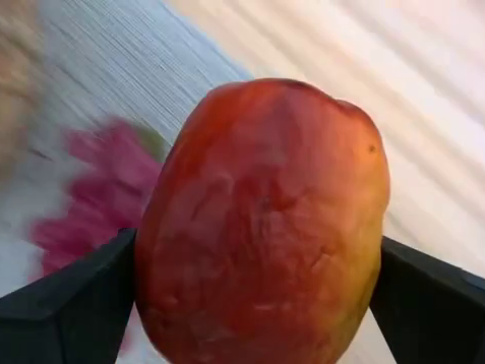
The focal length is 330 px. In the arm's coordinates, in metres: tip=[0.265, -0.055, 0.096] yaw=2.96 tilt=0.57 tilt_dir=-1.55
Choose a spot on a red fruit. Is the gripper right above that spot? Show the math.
Red fruit: at (264, 220)
Going straight down, the gripper lands at: (252, 241)
Gap right in the image ≈ 0.004 m
Gap up in the image ≈ 0.004 m
Image right, in the arm's axes = (cos(yaw), sin(yaw)) = (cos(2.96), sin(2.96)) = (-0.984, 0.181)
Image up, in the arm's axes = (-sin(yaw), cos(yaw)) = (-0.181, -0.984)
Move = gap right * image right + gap up * image up = 0.004 * (-0.984, 0.181) + 0.004 * (-0.181, -0.984) = (-0.005, -0.003) m
Target = tip + move = (0.265, -0.055) + (-0.005, -0.003) = (0.260, -0.058) m
Distance to move = sqrt((-0.005)^2 + (-0.003)^2) = 0.006 m
Lined up (within 0.02 m)? 0.006 < 0.02, so yes
